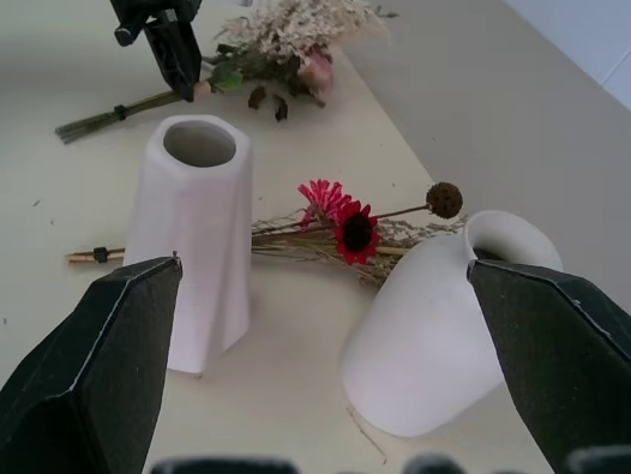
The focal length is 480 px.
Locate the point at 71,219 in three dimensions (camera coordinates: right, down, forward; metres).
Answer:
(-0.166, -0.012, 0.313)

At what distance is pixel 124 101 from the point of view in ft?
1.310

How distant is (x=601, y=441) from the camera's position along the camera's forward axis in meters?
0.068

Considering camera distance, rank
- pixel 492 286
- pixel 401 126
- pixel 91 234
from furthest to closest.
pixel 401 126 > pixel 91 234 > pixel 492 286

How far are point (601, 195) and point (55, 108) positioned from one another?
21.21 inches

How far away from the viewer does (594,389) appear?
69 millimetres

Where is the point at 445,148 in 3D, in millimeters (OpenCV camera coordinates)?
(134, -91, 493)

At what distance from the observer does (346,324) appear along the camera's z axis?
1.055ft

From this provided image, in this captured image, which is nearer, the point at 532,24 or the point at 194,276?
the point at 194,276

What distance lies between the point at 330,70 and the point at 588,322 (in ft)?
1.357

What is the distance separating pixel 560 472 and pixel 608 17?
0.777m

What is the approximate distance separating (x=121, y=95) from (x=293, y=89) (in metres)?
0.163

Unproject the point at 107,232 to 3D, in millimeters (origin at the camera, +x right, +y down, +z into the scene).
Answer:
(-141, -3, 314)

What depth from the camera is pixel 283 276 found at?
33.0 cm

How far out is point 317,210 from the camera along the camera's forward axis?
33.2cm

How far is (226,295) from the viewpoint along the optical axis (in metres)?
0.234

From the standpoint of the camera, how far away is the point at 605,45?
67.9 cm

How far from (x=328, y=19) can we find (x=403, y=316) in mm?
290

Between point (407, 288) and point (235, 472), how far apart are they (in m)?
0.190

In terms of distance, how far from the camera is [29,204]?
311 millimetres

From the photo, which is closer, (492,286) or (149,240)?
(492,286)

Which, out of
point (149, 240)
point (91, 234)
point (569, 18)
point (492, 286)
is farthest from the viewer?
point (569, 18)

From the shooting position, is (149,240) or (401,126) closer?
(149,240)
